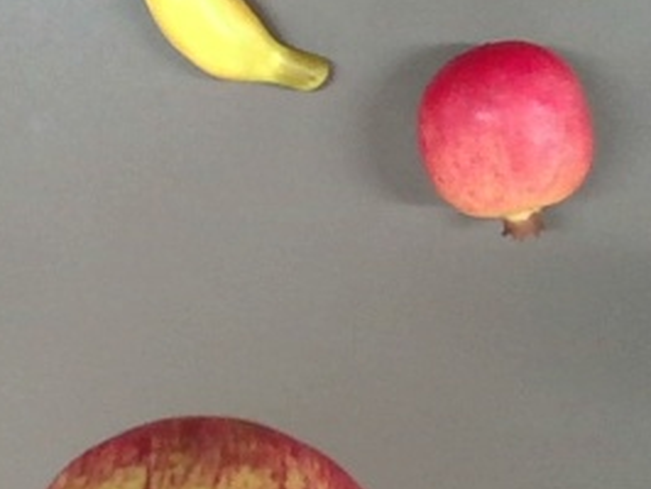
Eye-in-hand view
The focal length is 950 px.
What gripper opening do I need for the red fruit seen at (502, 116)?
76 millimeters.

